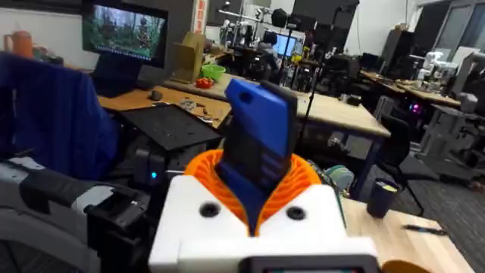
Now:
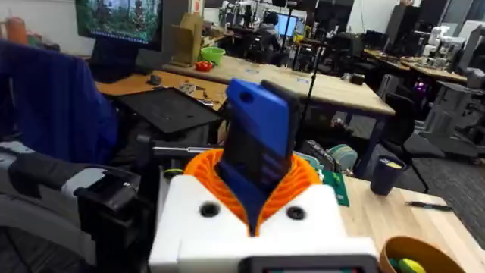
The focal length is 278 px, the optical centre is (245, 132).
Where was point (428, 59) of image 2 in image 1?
[423, 83]
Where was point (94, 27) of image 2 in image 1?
[99, 42]
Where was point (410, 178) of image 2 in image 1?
[406, 200]
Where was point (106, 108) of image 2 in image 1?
[107, 122]
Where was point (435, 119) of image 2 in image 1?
[430, 141]
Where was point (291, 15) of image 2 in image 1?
[290, 36]
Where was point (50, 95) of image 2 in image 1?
[52, 108]
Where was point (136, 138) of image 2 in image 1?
[134, 152]
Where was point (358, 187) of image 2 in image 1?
[355, 209]
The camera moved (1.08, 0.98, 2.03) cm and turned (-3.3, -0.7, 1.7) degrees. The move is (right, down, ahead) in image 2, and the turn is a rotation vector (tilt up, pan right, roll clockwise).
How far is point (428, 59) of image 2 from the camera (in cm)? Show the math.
Match in image 1: (423, 83)
Lens distortion: small
Corrected for the turn = (423, 83) rotated by (3.3, 0.7, -1.7) degrees = (428, 60)
Shift in y = 60 - 59 = 1 px, too small to triangulate
Depth by eye ≈ 466.9 cm
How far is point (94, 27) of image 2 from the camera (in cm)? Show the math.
Match in image 1: (99, 42)
Lens distortion: small
Corrected for the turn = (99, 42) rotated by (3.3, 0.7, -1.7) degrees = (98, 29)
Shift in x = 98 - 94 = 4 px, too small to triangulate
Depth by eye ≈ 187.2 cm
